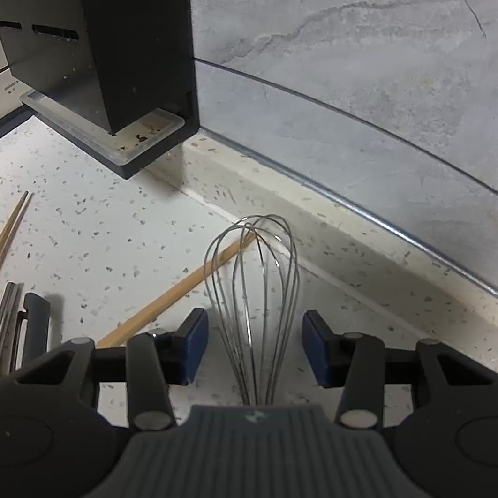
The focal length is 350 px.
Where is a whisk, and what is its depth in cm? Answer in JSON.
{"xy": [263, 272], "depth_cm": 18.9}
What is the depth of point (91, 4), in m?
0.10
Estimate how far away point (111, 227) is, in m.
0.21
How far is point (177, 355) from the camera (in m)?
0.09
